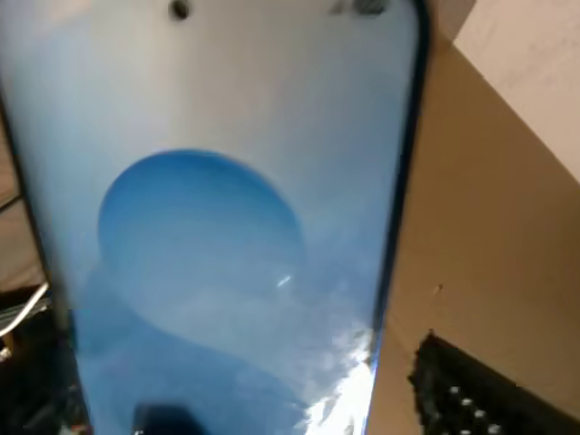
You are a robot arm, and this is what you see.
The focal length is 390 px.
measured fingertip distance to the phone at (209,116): 2.3 inches
